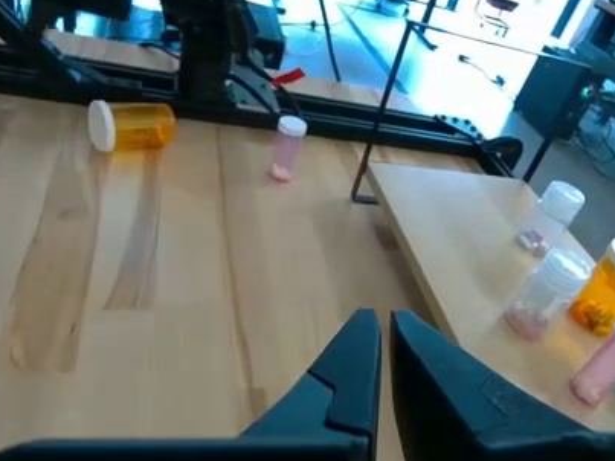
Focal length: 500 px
How wide is the bottle seen at (557, 278) from the gripper's point of view?
(A) 19 millimeters (B) 33 millimeters (C) 11 millimeters
Answer:
B
I'd like the distance from the camera to the bottle seen at (557, 278).
(A) 734 millimeters (B) 498 millimeters (C) 338 millimeters
Answer:
C
How long is the bottle seen at (557, 278) in actual size?
(A) 41 millimeters (B) 67 millimeters (C) 183 millimeters (D) 111 millimeters
Answer:
B
